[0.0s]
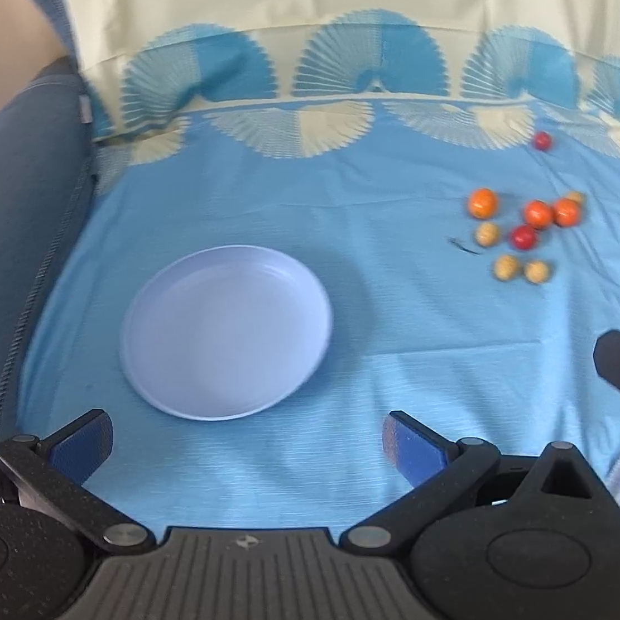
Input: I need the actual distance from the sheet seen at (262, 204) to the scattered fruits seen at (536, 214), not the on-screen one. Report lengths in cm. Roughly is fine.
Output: 35 cm
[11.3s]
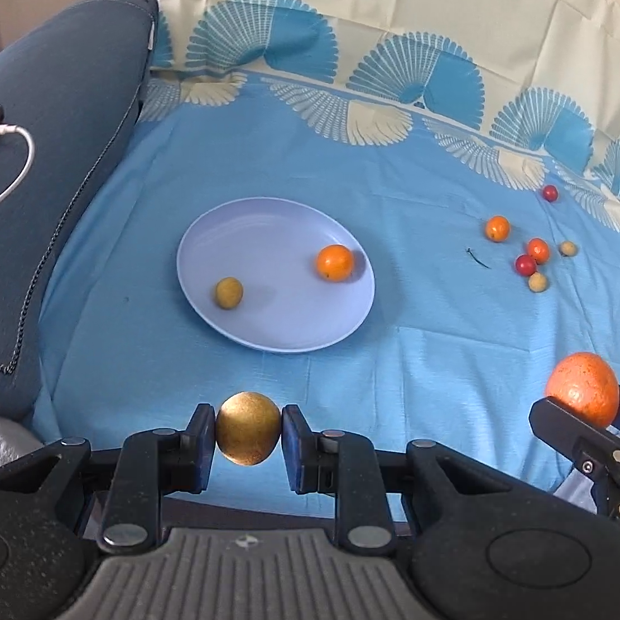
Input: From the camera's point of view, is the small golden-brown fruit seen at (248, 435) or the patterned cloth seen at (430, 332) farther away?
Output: The patterned cloth
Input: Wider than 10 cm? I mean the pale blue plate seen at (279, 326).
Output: Yes
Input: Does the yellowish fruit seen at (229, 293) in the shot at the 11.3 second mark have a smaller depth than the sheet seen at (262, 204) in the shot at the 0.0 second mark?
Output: Yes
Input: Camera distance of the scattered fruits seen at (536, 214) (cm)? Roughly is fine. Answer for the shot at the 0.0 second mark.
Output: 41 cm
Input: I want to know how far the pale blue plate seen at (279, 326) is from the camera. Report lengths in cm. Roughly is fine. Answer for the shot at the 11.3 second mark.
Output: 39 cm
